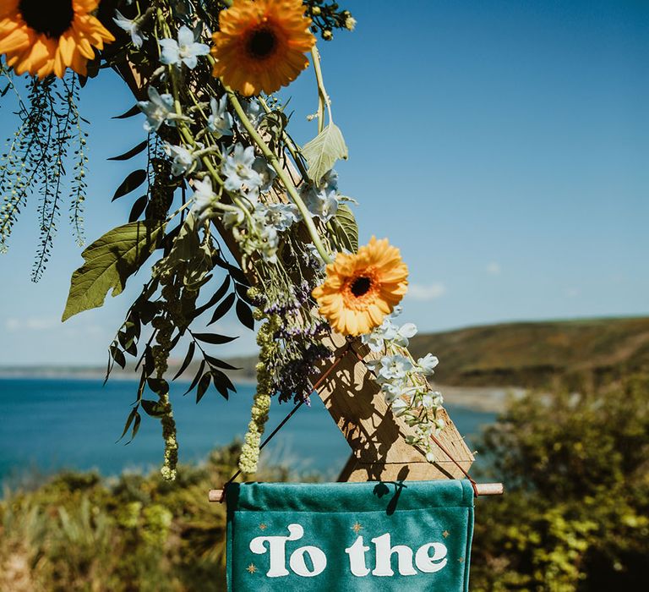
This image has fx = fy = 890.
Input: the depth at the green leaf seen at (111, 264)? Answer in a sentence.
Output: Seen from the camera, the green leaf seen at (111, 264) lies at a depth of 81.8 centimeters.
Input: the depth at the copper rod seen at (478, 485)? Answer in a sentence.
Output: Seen from the camera, the copper rod seen at (478, 485) lies at a depth of 93.5 centimeters.
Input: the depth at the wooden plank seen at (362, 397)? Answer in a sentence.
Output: Seen from the camera, the wooden plank seen at (362, 397) lies at a depth of 94.1 centimeters.
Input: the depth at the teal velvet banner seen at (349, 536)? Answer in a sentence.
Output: Seen from the camera, the teal velvet banner seen at (349, 536) lies at a depth of 90.9 centimeters.
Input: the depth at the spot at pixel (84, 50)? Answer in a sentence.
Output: Seen from the camera, the spot at pixel (84, 50) lies at a depth of 72.7 centimeters.
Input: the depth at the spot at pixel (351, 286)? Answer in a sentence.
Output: Seen from the camera, the spot at pixel (351, 286) lies at a depth of 77.5 centimeters.
